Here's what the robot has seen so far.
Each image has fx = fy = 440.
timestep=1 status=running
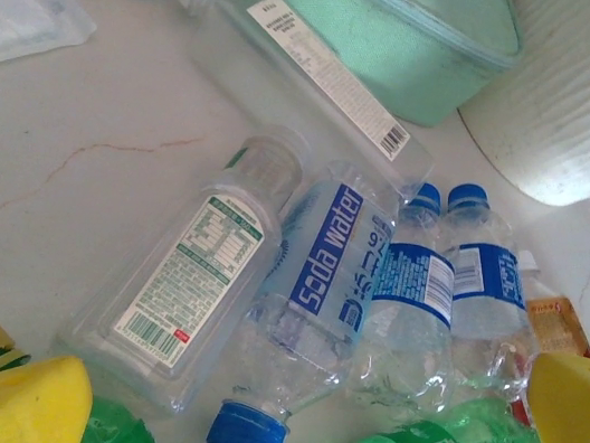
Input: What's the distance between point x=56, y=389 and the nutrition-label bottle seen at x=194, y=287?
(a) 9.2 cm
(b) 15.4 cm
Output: (a)
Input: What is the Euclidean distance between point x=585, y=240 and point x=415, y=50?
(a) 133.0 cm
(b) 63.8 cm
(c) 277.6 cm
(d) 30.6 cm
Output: (d)
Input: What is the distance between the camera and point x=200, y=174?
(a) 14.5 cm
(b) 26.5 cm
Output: (b)
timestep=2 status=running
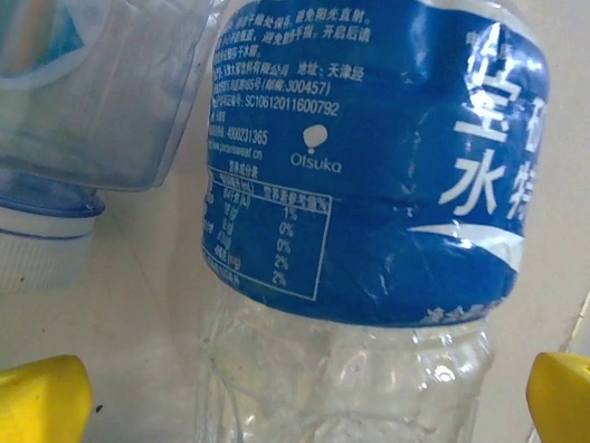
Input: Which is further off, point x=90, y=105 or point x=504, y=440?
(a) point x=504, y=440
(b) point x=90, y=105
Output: (a)
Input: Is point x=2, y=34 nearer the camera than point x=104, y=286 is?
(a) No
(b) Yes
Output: (b)
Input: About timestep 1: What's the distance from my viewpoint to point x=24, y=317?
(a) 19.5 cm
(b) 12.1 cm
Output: (a)
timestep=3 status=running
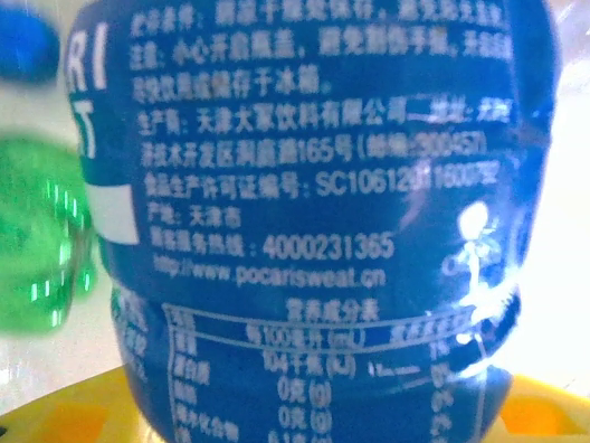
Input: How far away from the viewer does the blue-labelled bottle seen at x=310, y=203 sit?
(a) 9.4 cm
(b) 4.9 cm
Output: (b)
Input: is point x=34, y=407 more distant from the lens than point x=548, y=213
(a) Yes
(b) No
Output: (b)
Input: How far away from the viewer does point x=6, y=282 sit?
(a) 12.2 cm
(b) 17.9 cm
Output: (a)
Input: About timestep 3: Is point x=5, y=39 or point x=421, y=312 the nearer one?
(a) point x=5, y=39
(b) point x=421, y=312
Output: (b)
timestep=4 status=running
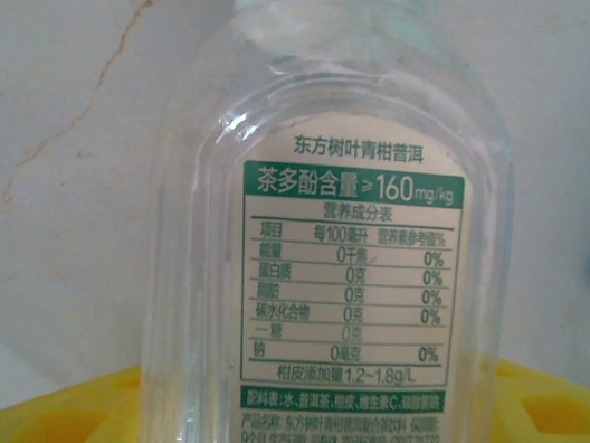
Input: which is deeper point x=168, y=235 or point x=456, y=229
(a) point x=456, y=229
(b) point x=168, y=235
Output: (b)
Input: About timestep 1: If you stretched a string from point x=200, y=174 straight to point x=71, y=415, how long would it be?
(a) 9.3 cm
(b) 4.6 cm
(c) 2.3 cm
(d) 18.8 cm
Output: (d)
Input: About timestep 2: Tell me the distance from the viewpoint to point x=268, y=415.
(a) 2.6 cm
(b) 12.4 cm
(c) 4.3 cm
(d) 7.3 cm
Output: (b)
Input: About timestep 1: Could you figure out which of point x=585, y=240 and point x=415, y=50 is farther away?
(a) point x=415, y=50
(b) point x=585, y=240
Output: (b)
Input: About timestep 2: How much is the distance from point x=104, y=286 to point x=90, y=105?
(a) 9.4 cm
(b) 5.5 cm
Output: (b)
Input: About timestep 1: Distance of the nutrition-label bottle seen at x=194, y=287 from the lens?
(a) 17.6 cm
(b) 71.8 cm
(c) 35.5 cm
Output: (a)
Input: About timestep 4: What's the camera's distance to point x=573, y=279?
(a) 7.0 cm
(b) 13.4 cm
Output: (b)
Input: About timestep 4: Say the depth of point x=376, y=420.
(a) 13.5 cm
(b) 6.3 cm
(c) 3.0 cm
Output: (b)
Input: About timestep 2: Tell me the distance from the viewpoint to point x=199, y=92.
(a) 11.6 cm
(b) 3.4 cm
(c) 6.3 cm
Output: (a)
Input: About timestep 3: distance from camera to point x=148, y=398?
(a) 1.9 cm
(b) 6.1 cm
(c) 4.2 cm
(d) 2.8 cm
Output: (b)
